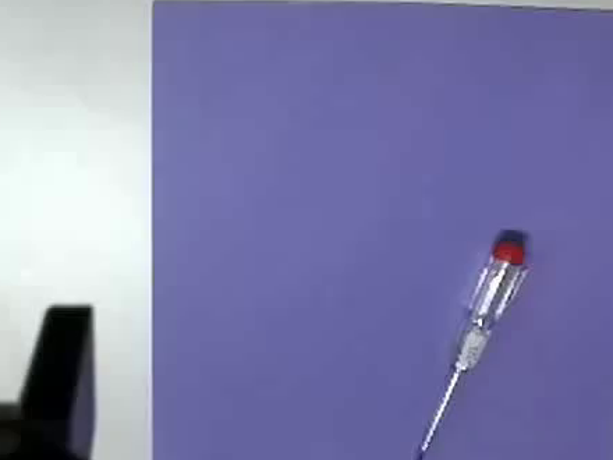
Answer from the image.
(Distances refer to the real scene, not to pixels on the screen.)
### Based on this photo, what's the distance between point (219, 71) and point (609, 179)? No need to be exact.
About 203 millimetres

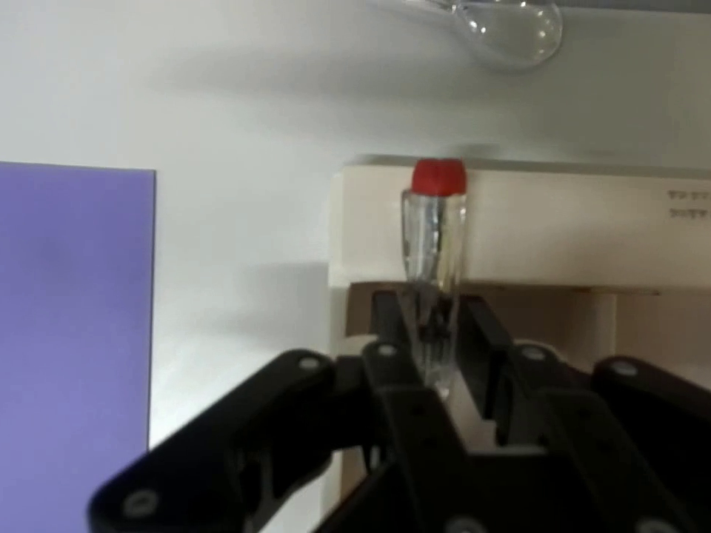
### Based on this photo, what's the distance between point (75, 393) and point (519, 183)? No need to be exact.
About 164 millimetres

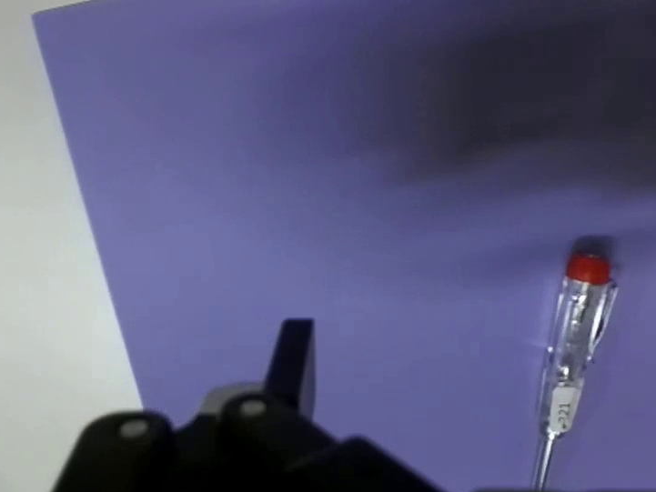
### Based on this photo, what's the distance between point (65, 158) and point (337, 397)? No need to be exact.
About 142 millimetres

